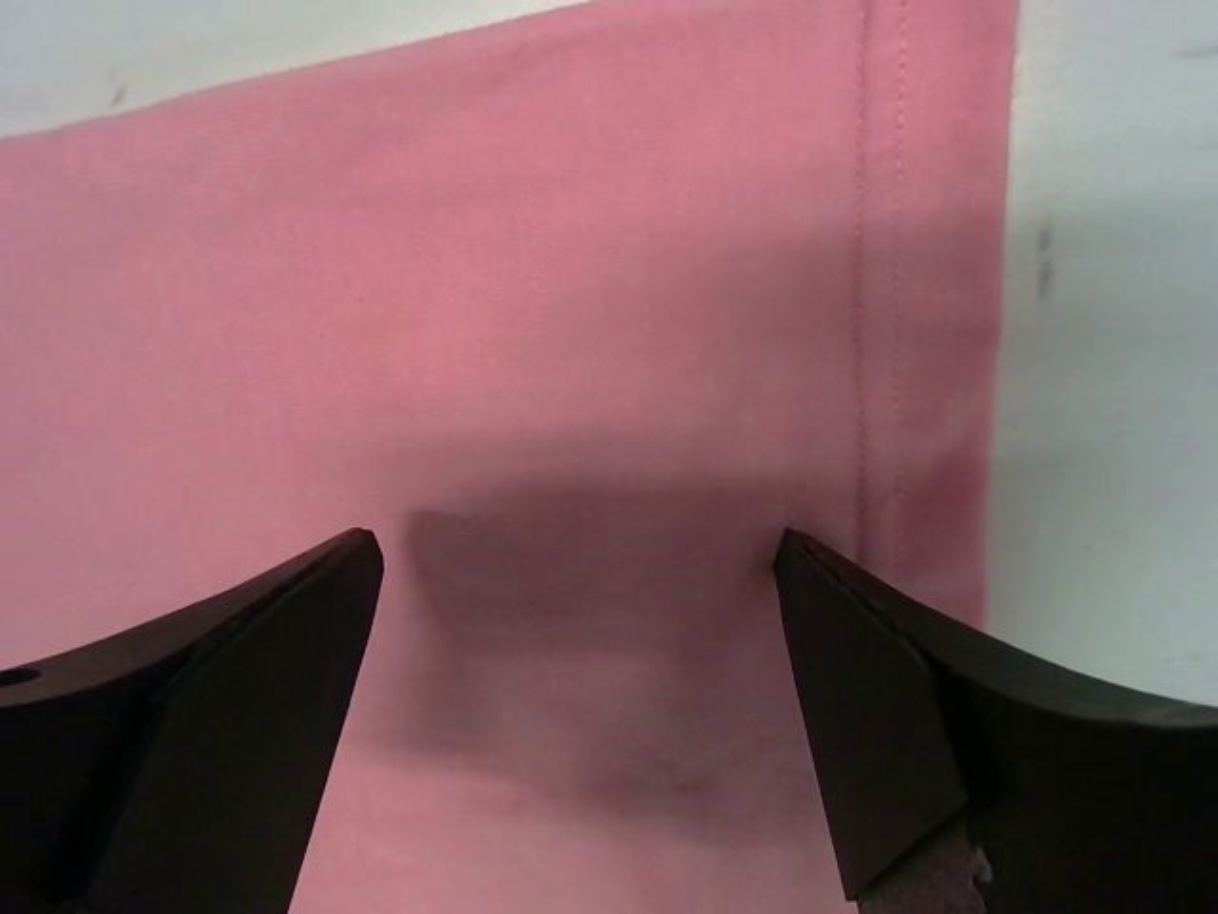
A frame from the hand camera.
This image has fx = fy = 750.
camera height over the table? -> 5.6 inches
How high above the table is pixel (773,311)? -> 0.0 inches
